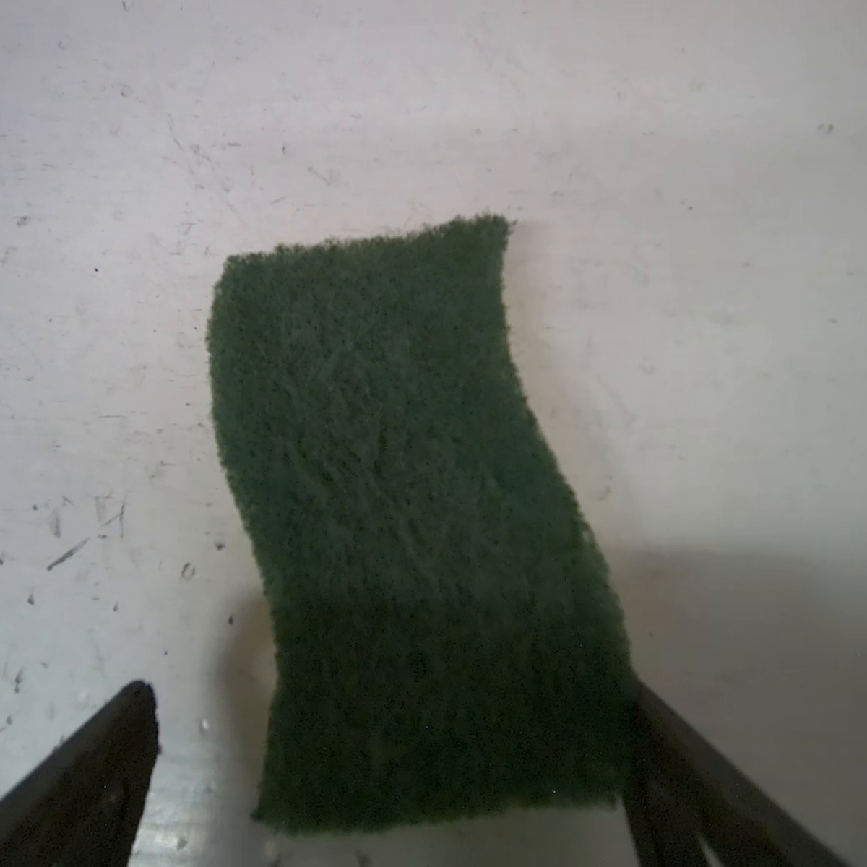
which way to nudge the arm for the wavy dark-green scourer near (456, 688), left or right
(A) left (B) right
B
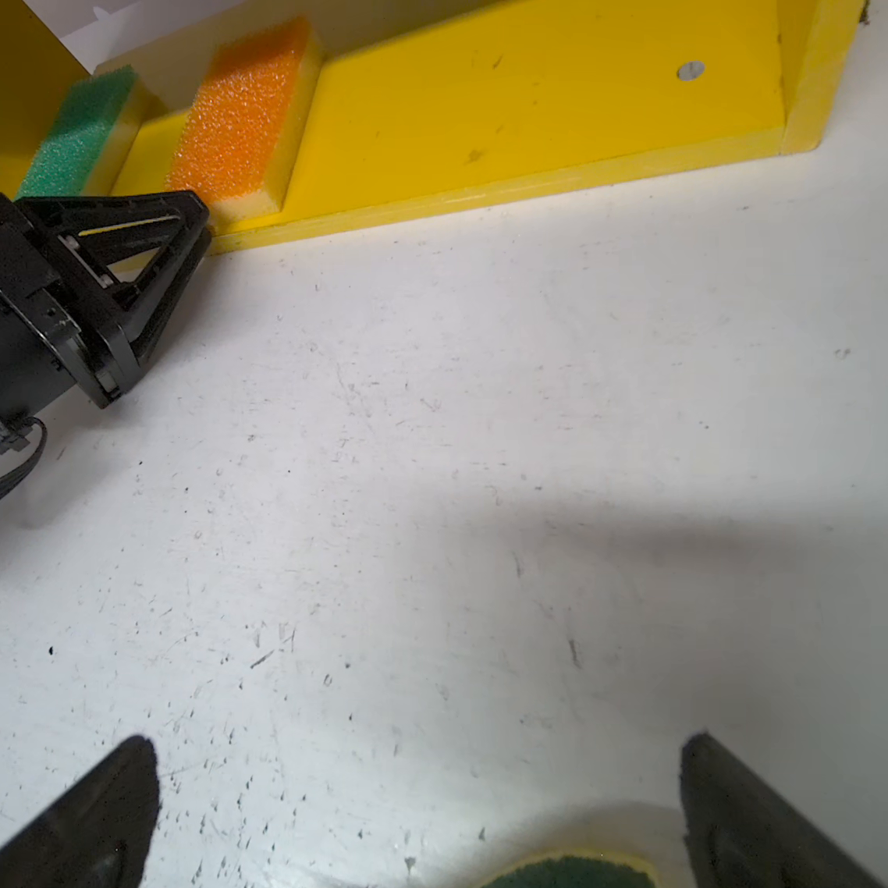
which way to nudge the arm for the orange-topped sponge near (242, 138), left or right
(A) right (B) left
B
